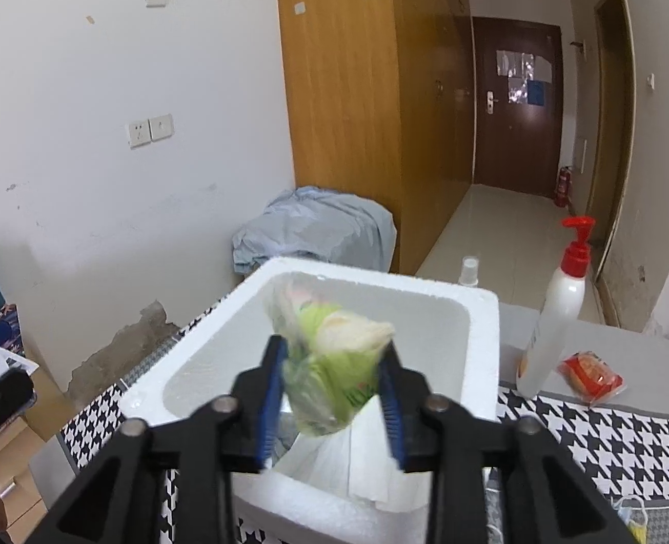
- more distant of pixel (525, 281) / pixel (489, 128): pixel (489, 128)
- 3D dist pixel (239, 57) to pixel (489, 128) (m): 2.98
- 3D distance between pixel (525, 281) and pixel (75, 250) (m): 2.25
